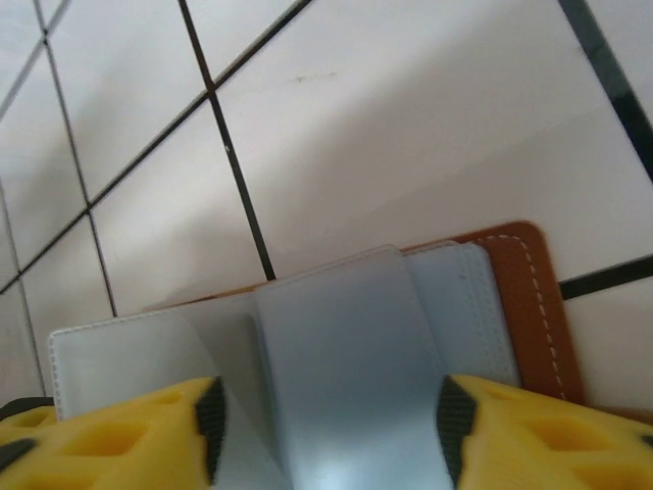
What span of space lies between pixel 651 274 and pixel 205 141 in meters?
0.133

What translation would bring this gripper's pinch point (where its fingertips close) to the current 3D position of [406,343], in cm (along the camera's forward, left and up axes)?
(0.4, -1.7, 1.2)

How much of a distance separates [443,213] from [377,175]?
0.82 inches

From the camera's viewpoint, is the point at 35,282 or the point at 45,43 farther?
the point at 35,282

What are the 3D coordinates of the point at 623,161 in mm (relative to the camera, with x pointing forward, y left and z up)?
(77, -57, 17)

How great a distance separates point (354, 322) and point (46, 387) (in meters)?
0.226

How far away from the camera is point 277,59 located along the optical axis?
0.407 ft

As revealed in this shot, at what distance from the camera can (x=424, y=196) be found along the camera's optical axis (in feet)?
0.327

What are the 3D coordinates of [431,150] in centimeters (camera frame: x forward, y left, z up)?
(9.8, -2.6, 2.4)

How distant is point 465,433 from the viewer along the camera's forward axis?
83 millimetres

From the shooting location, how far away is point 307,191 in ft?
0.393

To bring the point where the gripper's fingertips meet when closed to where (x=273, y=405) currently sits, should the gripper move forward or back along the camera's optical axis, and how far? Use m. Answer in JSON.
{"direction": "forward", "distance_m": 0.022}

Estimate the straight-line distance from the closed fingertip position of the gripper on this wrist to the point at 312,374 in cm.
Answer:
1.5

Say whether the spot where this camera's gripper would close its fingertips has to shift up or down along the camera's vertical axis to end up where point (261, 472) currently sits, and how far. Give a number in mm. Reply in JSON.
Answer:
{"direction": "down", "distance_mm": 30}

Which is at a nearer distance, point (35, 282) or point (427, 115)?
point (427, 115)

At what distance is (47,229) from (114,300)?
0.077 meters

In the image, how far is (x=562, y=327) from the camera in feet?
0.276

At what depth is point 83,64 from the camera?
0.628 feet

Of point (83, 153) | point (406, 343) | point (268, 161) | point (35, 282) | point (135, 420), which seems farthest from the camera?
point (35, 282)

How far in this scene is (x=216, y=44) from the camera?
0.139 meters

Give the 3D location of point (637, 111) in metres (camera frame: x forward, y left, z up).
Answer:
(0.076, -0.059, 0.026)

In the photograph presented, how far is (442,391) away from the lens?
0.095 m

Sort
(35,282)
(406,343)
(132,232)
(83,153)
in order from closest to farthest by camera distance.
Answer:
(406,343), (132,232), (83,153), (35,282)

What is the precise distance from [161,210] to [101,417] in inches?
4.10

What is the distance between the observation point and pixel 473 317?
9.3 centimetres

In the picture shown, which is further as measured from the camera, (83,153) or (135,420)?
(83,153)

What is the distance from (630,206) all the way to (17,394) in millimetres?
333
